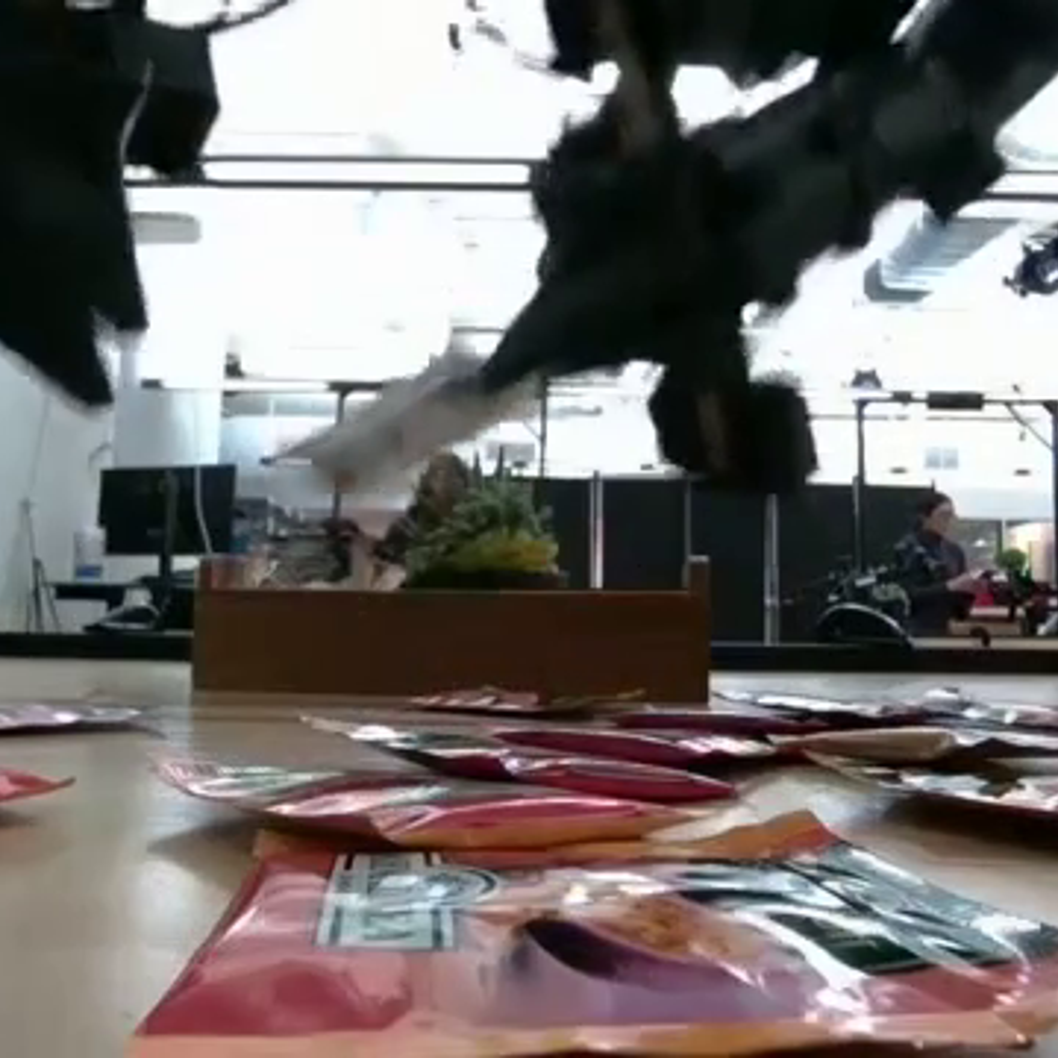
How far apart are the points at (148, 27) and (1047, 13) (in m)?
0.31
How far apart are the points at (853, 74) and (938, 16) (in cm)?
5.9
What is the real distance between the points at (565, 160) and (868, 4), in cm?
12.3
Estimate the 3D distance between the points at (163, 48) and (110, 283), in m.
0.11
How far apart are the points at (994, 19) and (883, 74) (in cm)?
5.2
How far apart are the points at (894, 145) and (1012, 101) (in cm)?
7.8
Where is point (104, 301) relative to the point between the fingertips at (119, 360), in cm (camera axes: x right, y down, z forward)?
0.5, -1.3, -2.4
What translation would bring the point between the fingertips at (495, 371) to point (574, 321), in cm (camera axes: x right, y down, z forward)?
2.4, -1.4, -0.6
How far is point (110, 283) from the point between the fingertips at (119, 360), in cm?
3.0
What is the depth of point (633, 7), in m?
0.28
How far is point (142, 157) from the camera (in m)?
0.36
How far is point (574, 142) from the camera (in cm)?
35.4
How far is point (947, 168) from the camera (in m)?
0.36
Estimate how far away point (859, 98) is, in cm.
32.1
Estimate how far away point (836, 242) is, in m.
0.34
